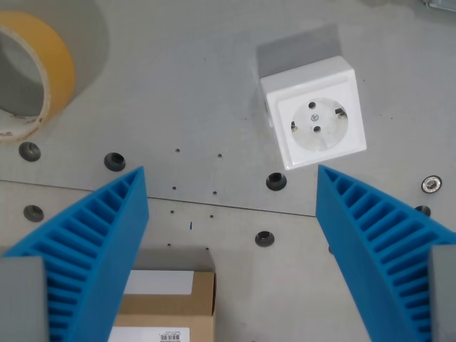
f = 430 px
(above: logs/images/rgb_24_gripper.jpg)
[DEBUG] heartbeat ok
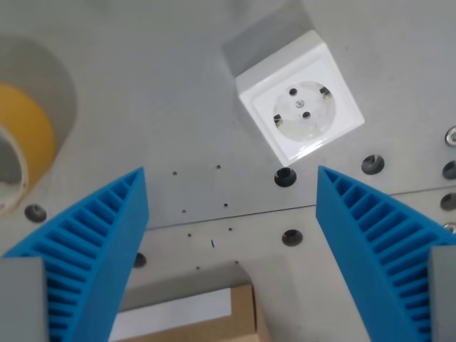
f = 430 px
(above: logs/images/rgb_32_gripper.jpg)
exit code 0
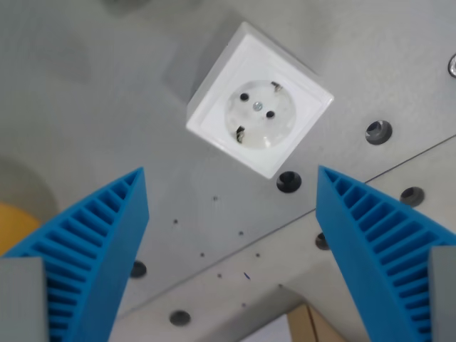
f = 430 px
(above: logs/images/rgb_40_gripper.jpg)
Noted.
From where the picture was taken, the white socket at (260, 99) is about 25.2 cm away.
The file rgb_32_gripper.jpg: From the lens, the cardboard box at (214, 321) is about 36.6 cm away.
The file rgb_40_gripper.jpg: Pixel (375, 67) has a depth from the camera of 27.9 cm.
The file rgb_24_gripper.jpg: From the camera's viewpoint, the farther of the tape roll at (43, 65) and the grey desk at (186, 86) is the grey desk.
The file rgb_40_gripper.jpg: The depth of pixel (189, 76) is 27.7 cm.
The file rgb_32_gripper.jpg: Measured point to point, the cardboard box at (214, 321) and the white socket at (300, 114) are 19.1 cm apart.
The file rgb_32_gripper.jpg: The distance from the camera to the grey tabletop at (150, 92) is 31.8 cm.
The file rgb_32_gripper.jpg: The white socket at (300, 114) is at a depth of 29.2 cm.
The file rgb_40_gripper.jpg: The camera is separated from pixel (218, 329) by 37.3 cm.
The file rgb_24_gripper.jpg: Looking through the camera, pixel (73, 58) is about 33.0 cm away.
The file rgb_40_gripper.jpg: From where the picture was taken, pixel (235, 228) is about 32.9 cm away.
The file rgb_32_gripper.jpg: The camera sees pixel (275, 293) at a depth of 40.5 cm.
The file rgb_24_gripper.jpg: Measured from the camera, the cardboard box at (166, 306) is 36.9 cm away.
